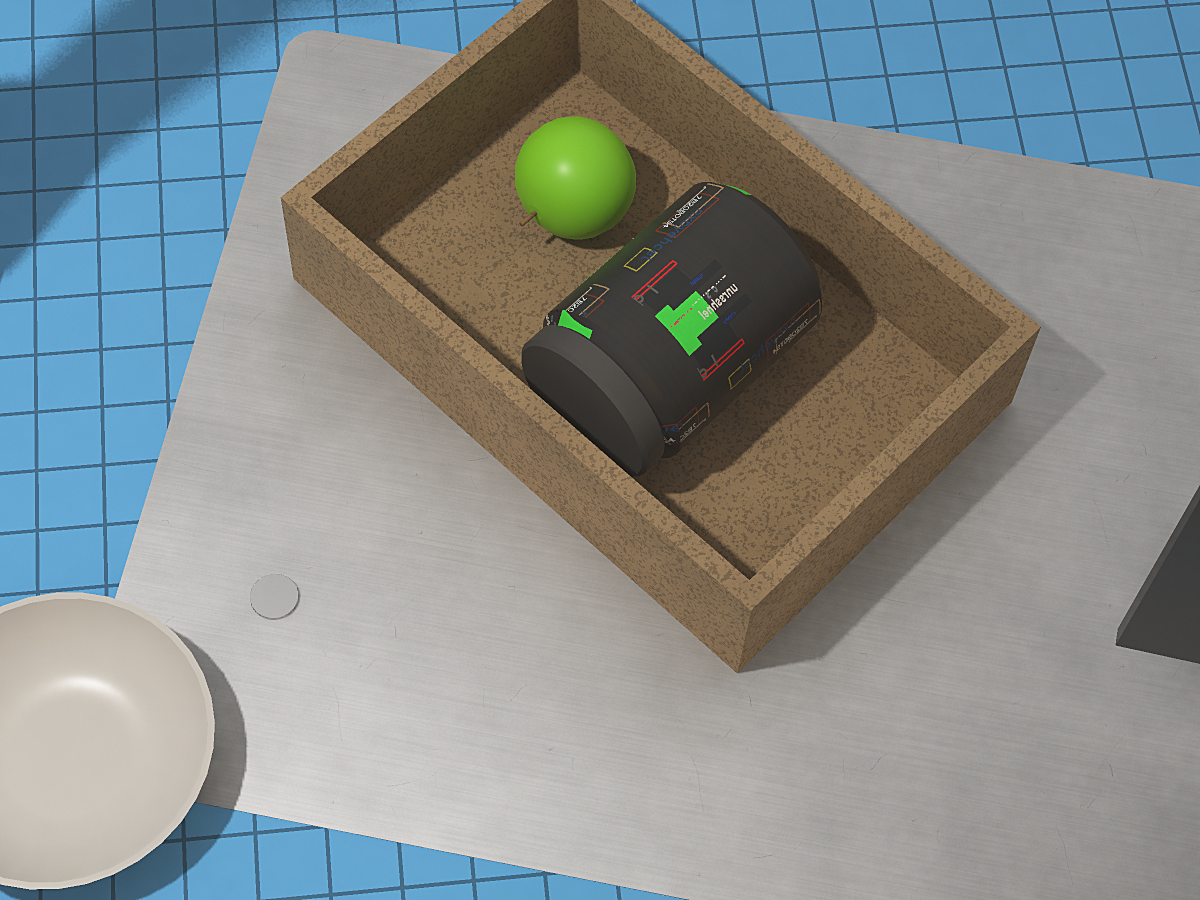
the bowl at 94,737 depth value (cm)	111
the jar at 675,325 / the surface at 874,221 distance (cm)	12
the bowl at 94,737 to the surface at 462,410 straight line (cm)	23
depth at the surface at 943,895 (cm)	109
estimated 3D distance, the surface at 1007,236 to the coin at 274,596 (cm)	41
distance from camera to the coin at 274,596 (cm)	114
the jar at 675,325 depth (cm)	111
